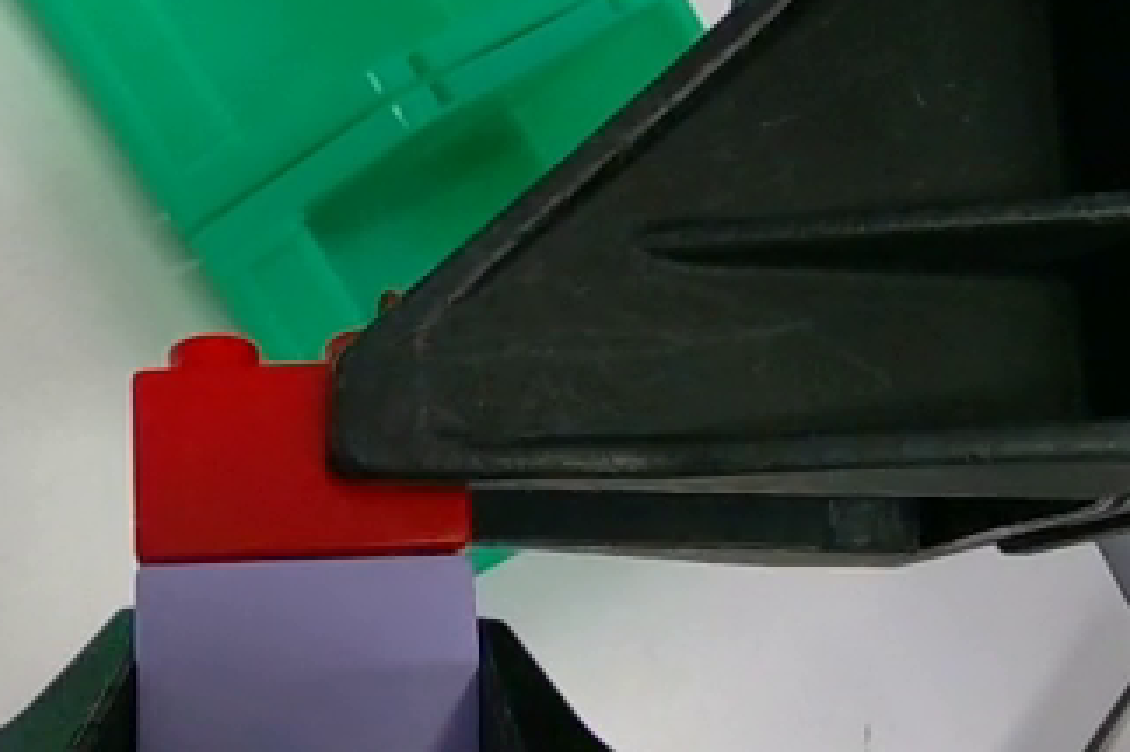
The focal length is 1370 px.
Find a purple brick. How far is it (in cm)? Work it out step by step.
Position in the image: (292, 673)
Opposite edges: (139, 681), (478, 666)
Span in the image = √((478 - 139)² + (681 - 666)²) = 339 px
True span ≈ 3.2 cm
Depth = focal length · true span / span in the image = 1370 · 3.2 / 339 = 12.9 cm
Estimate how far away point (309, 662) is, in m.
0.129
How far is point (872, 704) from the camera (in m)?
0.521
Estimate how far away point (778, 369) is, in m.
0.126
